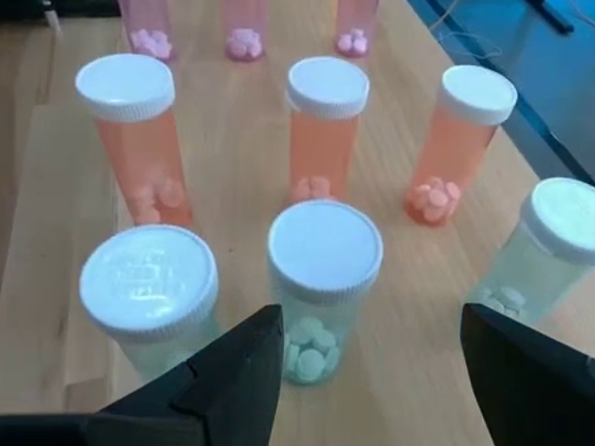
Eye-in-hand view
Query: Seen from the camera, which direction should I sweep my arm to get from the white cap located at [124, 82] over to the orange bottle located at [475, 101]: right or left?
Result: right
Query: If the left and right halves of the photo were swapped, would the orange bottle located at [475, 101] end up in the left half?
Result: yes
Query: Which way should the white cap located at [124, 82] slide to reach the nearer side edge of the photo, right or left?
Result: left
